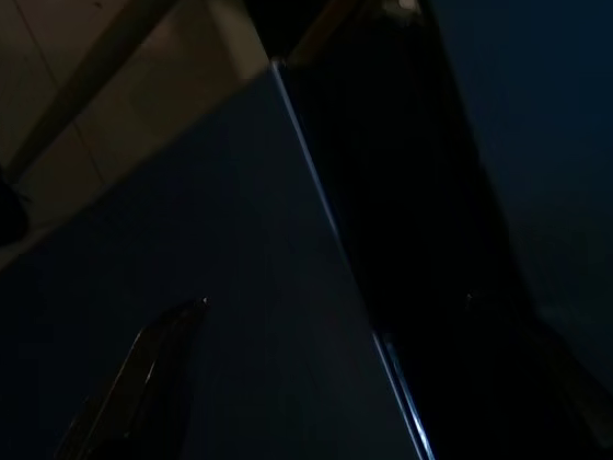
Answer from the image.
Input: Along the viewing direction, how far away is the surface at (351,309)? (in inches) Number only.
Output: 6.3
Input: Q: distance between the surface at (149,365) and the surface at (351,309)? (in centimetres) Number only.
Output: 9.2
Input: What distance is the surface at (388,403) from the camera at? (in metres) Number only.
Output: 0.160
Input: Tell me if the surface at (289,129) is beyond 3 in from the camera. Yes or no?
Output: Yes.
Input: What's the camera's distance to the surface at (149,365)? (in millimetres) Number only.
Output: 81
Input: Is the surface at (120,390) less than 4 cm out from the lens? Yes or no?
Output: No.
